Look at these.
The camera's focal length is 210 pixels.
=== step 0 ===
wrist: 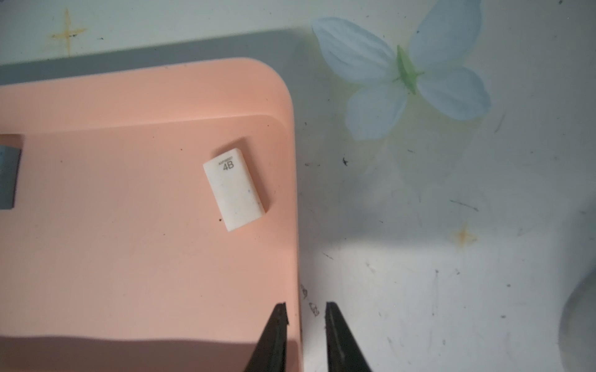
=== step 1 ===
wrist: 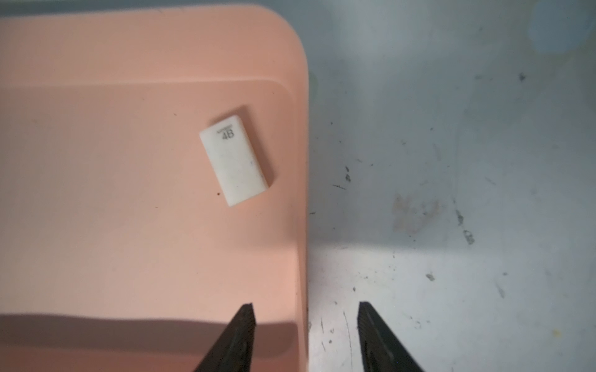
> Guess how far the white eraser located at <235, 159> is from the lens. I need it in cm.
12.5 cm
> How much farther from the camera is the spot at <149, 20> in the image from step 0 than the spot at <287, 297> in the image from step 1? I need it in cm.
2.2 cm
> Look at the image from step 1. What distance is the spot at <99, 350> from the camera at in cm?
14.4 cm
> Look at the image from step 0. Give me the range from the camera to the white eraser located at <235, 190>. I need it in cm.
14.2 cm
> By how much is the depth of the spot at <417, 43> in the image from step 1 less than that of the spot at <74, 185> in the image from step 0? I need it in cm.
2.8 cm
